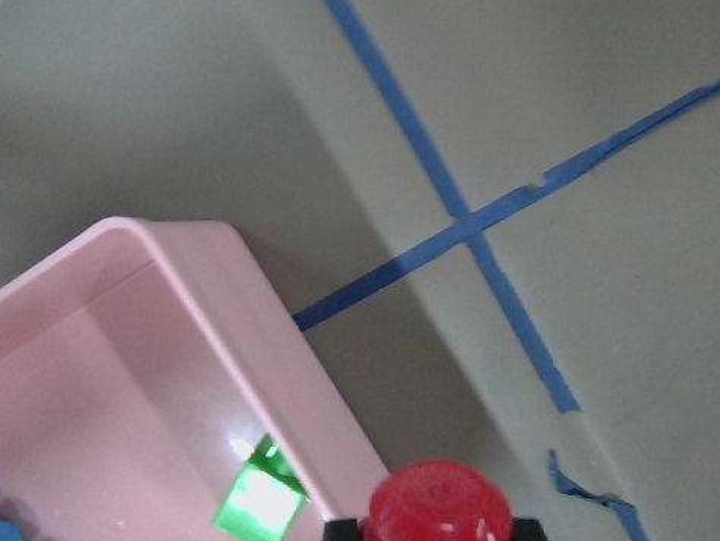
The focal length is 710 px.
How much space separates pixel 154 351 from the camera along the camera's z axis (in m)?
0.372

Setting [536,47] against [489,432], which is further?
[489,432]

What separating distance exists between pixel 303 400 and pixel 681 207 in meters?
0.190

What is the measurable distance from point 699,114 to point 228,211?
0.222 meters

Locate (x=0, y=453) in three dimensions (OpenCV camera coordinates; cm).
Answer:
(-20.3, 10.4, 40.1)

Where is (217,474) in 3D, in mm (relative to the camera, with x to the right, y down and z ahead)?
(-77, 111, 379)

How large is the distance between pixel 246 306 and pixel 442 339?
0.101 m

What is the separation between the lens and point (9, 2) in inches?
13.91

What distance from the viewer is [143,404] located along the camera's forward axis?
37.9cm

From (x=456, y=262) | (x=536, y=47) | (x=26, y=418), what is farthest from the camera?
(x=26, y=418)

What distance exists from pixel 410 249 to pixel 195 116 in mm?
122

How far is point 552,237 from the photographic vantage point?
32.9 centimetres

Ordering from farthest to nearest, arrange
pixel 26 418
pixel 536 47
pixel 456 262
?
pixel 26 418 > pixel 456 262 > pixel 536 47

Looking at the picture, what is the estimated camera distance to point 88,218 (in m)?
0.367

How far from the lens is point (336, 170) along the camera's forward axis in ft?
1.116

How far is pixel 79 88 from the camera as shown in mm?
355

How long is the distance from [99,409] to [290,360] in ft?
0.441

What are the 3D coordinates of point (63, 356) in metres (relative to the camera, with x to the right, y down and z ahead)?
(-0.159, 0.046, 0.382)

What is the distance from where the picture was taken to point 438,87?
1.067 ft

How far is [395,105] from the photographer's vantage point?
1.083 ft

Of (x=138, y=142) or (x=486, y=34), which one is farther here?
(x=138, y=142)

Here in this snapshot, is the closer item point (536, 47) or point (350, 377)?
point (536, 47)

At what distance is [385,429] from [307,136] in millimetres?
152
